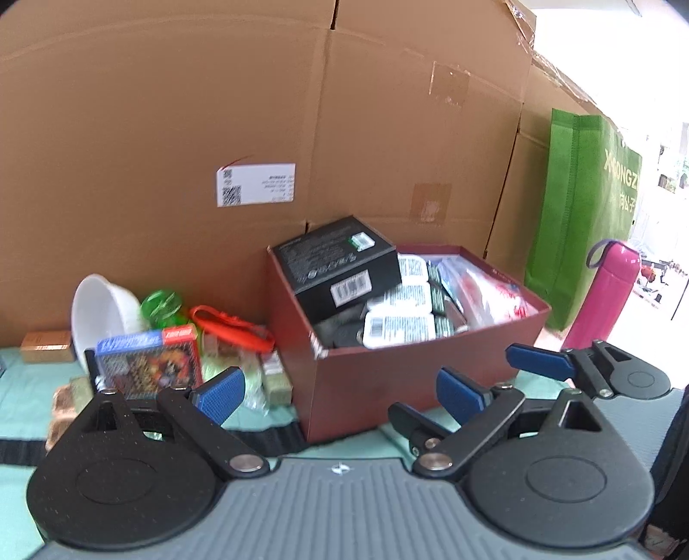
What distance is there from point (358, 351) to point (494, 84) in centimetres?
41.6

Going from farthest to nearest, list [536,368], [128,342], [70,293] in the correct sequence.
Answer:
[70,293] > [128,342] > [536,368]

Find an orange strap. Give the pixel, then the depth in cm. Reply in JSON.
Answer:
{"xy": [232, 328], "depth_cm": 31.0}

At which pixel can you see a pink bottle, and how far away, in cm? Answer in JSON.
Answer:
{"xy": [603, 296], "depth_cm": 32.3}

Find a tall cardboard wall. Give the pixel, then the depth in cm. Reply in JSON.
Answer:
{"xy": [214, 108], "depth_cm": 24.5}

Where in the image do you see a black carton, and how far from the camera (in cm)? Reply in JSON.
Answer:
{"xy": [339, 262], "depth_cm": 28.4}

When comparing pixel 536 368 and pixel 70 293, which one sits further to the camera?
pixel 70 293

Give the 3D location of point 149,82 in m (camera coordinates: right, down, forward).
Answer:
(-0.172, -0.189, 0.204)

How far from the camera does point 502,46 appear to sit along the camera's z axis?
311 mm

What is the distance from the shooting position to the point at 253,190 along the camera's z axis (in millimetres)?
306

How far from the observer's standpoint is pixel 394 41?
267 millimetres

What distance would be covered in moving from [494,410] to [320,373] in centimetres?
14.8

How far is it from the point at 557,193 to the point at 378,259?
1.216ft

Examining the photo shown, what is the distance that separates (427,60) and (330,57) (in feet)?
0.407

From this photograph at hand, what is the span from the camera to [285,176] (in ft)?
1.023

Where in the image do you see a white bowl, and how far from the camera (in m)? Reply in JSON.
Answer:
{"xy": [101, 308], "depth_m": 0.268}

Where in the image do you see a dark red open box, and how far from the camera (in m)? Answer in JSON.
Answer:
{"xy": [388, 387], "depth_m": 0.249}

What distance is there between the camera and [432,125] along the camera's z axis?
346 mm

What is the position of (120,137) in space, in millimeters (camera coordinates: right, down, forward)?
(-203, -143, 218)

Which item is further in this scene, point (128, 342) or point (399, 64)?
point (399, 64)

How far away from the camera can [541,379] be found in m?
0.351

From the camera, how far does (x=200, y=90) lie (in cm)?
23.0

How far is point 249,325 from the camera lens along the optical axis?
0.332m
